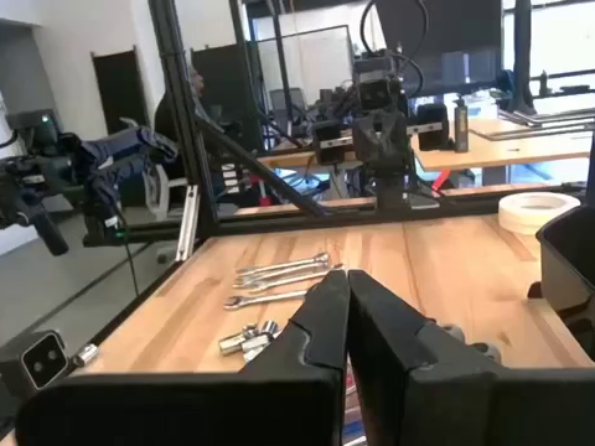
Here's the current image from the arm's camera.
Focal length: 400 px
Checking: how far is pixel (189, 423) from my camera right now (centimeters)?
3.6 cm

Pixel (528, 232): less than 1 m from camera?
yes

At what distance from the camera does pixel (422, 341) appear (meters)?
0.067 m

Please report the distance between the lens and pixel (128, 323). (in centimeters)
52.5 cm

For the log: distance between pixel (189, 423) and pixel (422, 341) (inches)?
1.7 in

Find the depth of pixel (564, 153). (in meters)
1.579 m

